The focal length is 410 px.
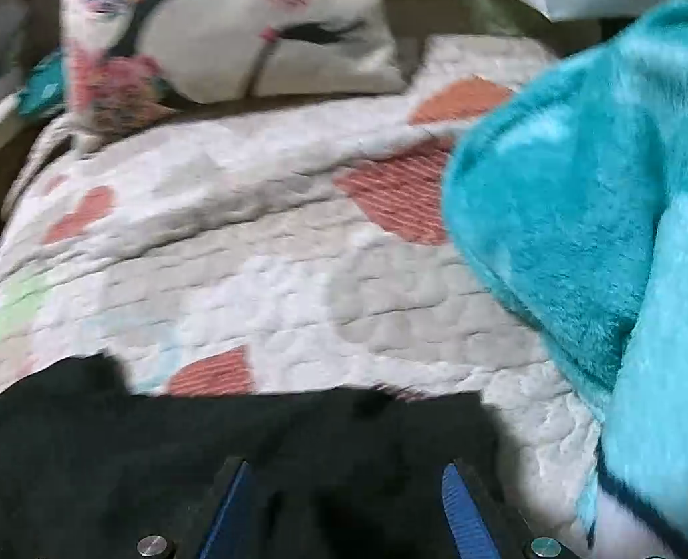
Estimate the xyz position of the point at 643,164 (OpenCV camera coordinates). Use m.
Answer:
(0.117, -0.053, 0.127)

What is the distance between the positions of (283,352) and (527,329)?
0.439 ft

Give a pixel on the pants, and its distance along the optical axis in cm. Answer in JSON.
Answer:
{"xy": [85, 452], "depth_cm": 19.0}

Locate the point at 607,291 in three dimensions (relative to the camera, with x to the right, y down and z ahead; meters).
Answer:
(0.103, 0.000, 0.137)

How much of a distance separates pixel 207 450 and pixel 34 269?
0.286 meters

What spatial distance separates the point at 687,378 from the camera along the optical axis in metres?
0.094

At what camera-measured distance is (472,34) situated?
349 millimetres

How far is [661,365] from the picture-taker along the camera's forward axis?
0.344 feet

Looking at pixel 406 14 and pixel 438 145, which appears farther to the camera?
pixel 406 14

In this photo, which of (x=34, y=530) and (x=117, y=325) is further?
(x=117, y=325)

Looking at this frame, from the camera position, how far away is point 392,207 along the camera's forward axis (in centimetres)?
25.3

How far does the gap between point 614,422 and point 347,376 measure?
0.435ft

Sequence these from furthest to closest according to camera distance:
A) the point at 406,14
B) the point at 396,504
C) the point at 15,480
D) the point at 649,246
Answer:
the point at 406,14
the point at 15,480
the point at 396,504
the point at 649,246

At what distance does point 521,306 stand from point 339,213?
128mm

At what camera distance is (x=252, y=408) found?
7.53 inches

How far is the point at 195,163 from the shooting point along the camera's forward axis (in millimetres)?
328

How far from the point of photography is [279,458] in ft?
0.570

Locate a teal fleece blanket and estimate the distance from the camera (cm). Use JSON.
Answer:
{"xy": [685, 232], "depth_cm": 11.1}

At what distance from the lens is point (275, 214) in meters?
0.274
